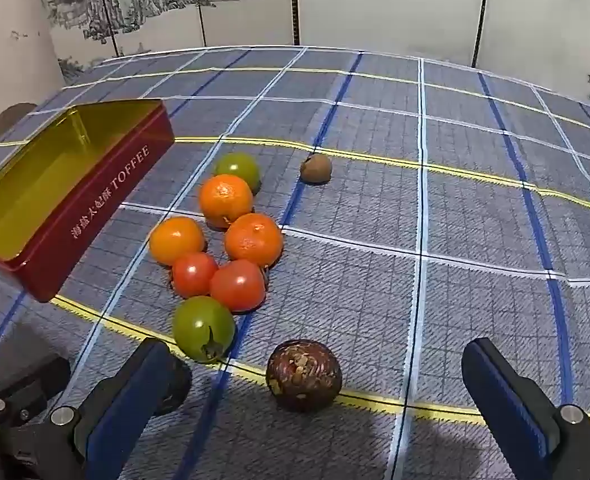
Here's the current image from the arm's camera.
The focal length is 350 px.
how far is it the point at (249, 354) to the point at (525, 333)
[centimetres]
17.7

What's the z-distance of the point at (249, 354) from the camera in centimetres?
19.5

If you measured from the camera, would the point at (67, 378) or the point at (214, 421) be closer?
point at (67, 378)

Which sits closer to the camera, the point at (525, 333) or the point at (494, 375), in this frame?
point at (494, 375)

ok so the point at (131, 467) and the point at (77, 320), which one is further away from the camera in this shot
point at (77, 320)

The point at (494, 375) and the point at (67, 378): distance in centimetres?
17.5

